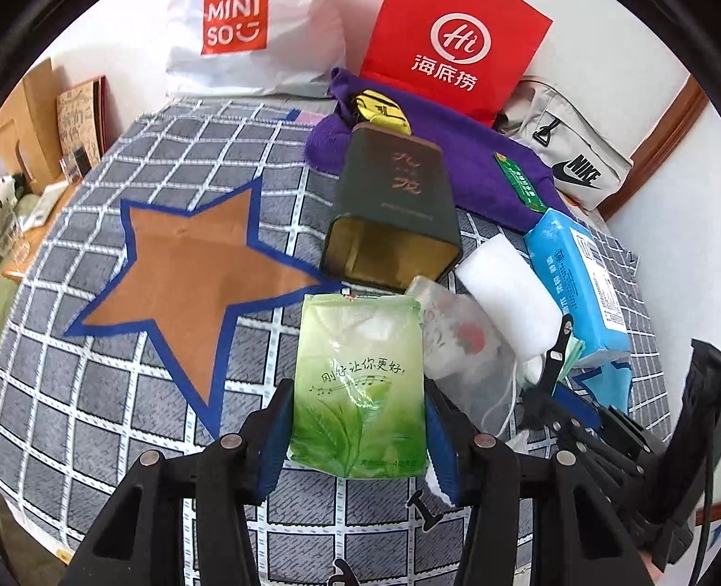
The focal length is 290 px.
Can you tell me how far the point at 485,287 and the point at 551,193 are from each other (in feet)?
1.002

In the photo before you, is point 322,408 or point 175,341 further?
point 175,341

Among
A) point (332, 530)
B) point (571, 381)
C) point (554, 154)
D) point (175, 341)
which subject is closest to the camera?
point (332, 530)

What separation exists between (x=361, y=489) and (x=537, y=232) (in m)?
0.292

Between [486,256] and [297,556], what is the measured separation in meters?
0.217

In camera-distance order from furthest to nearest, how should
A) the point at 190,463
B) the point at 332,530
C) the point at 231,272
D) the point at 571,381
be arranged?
the point at 571,381
the point at 231,272
the point at 332,530
the point at 190,463

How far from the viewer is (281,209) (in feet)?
0.692

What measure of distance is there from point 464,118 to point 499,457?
0.451 m

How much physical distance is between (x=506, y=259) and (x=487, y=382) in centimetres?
8.5

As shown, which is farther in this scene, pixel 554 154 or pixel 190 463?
pixel 554 154

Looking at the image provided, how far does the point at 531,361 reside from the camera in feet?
0.581

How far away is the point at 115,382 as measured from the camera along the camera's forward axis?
0.118 metres

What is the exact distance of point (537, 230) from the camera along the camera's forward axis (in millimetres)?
266

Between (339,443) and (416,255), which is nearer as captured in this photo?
(339,443)

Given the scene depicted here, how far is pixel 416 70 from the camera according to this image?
0.315 metres

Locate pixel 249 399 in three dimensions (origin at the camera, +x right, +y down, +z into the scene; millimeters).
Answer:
(-60, 57, 140)

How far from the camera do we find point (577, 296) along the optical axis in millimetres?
205

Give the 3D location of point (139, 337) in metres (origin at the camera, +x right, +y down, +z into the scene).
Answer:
(-0.134, 0.025, 0.136)

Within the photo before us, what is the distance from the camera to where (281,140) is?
256 mm

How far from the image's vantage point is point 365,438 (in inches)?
3.68

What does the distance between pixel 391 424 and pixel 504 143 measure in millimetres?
467

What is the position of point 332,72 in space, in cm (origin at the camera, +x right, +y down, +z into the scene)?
(-3.4, -28.6, 29.0)

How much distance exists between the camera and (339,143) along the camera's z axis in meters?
0.225
